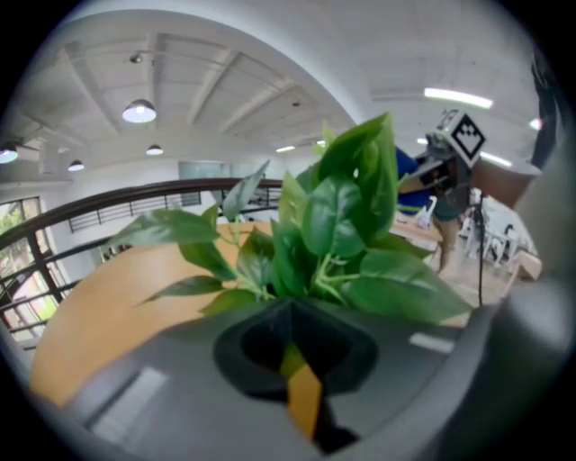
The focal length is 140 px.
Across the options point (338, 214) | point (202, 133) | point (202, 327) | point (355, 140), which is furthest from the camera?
point (202, 133)

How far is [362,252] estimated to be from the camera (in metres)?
0.11

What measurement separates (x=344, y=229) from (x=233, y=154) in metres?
6.24

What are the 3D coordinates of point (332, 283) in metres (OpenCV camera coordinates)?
(0.036, 0.044, 0.108)

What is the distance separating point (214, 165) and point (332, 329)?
6.14m

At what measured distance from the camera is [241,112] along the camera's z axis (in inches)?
127.68

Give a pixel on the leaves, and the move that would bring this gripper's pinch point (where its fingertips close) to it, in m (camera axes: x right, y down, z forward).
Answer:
(333, 226), offset (0.026, -0.057, -0.006)

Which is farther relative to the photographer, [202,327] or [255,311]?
[255,311]

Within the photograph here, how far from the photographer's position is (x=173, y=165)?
3654 mm

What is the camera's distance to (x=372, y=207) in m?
0.10

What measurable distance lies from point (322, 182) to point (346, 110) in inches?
94.71

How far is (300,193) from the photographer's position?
0.376 feet

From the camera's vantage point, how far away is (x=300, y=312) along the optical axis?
0.09 metres

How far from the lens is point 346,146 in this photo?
0.08m

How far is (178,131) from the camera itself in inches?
128.78

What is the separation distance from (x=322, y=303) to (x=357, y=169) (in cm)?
10.4

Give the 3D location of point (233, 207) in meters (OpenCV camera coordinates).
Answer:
(-0.051, -0.022, 0.116)

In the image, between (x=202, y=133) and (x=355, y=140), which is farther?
(x=202, y=133)
